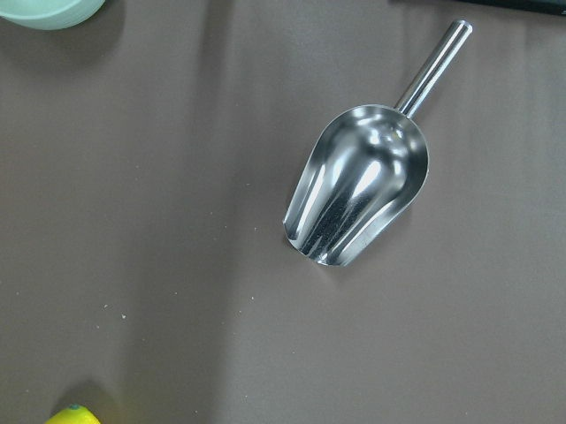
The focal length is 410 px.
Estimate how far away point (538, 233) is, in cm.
38.1
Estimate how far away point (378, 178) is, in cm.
35.0
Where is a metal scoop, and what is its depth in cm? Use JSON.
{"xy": [358, 199], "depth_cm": 35.3}
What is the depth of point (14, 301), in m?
0.372
